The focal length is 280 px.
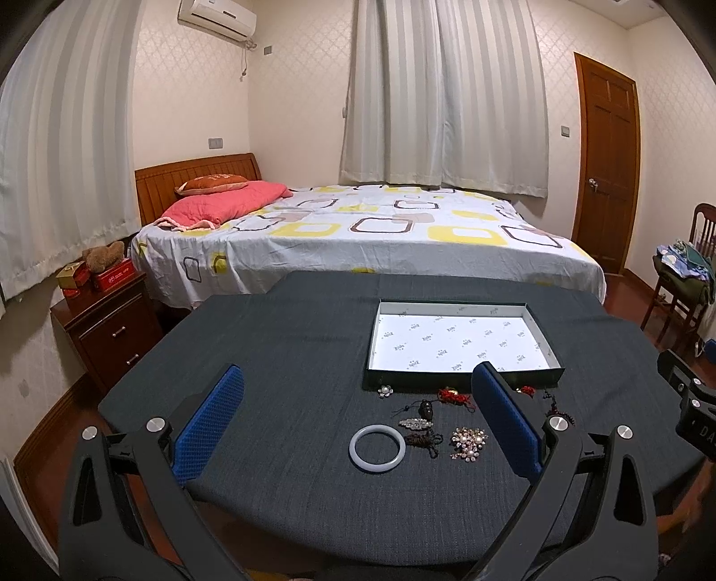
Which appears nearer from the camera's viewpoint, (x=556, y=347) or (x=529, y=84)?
(x=556, y=347)

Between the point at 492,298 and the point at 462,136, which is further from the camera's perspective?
the point at 462,136

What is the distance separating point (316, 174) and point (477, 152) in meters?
1.327

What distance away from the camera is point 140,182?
3.574ft

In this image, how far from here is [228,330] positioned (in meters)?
0.538

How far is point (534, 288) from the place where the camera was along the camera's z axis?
688mm

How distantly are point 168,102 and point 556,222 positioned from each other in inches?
122.59

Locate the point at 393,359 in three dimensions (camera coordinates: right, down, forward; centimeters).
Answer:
(5.9, 11.9, 45.4)

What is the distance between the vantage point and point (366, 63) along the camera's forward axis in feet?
5.301

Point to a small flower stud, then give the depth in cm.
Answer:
(385, 391), 38.5 cm

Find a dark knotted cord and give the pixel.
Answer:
(423,440)

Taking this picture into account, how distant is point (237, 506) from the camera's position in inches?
8.62

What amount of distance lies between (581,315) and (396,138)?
5.930 ft

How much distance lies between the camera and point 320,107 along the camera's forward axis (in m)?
1.915

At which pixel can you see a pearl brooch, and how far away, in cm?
(469,443), 29.5 cm

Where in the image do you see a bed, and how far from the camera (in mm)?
(358, 233), 925 mm

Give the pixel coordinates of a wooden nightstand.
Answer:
[108,313]

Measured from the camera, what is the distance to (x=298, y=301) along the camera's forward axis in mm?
643

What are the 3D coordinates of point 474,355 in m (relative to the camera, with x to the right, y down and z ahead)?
(0.203, 0.118, 0.445)

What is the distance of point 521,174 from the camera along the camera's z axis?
68.86 inches

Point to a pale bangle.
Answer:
(377, 452)

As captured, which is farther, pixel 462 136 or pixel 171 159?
pixel 462 136

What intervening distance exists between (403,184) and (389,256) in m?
1.433
